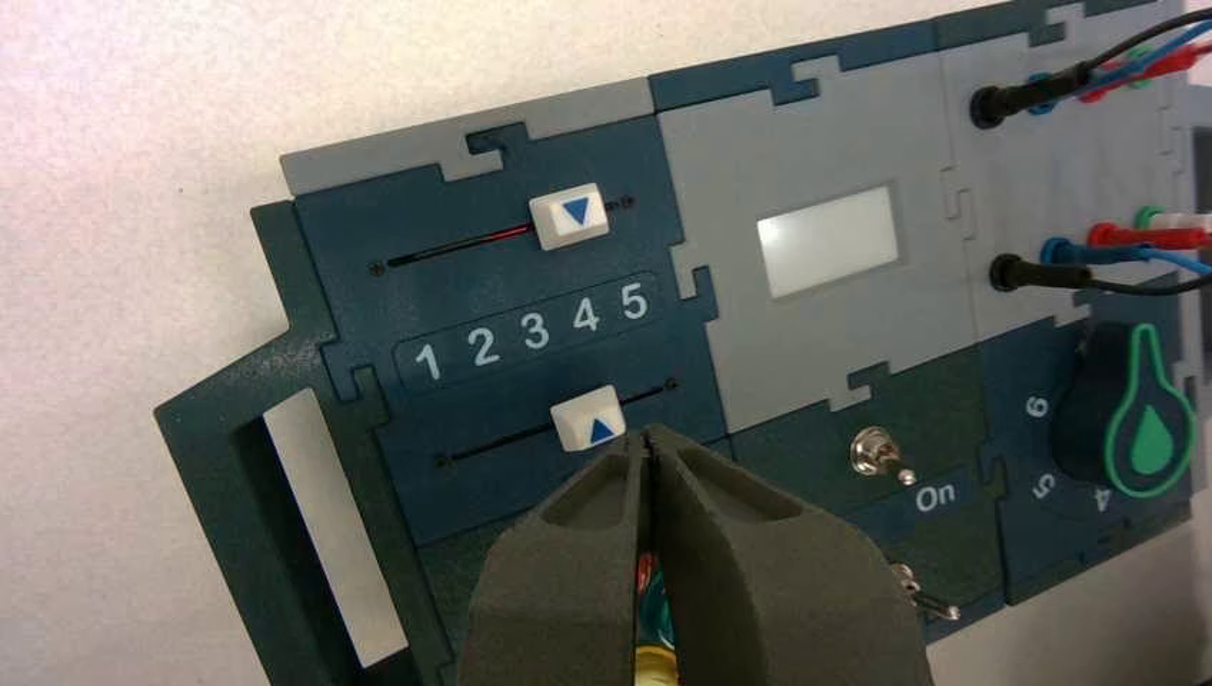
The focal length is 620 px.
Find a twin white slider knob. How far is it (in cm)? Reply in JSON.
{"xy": [576, 217], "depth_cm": 15.7}
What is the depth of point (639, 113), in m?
0.174
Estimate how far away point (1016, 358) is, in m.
0.223
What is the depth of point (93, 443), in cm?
22.3
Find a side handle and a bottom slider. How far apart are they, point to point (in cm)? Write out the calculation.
Side handle: at (230, 473), depth ≈ 15.7 cm
Bottom slider: at (589, 420), depth ≈ 17.3 cm
Offset in the image plane ≈ 9.2 cm
Depth offset = 17.3 - 15.7 = 1.6 cm
Total distance = sqrt(offset in the image plane^2 + depth offset^2) = sqrt(9.2^2 + 1.6^2) = 9.3 cm
